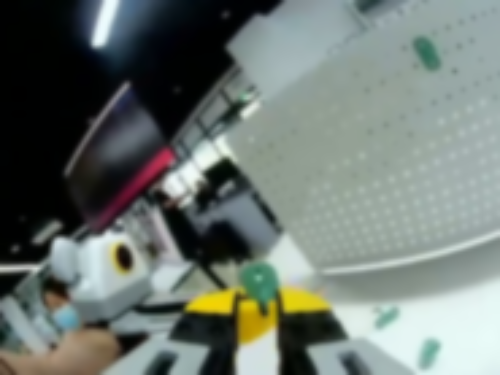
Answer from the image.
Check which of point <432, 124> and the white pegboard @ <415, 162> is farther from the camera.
the white pegboard @ <415, 162>
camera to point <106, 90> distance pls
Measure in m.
2.04 meters
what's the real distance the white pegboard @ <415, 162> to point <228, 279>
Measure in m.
2.53 meters
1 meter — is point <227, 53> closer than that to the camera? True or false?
false
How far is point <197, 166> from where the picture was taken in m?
5.10 meters
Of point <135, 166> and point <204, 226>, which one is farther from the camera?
point <204, 226>
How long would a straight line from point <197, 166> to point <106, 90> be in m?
3.18 meters
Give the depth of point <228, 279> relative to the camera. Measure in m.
2.43 meters
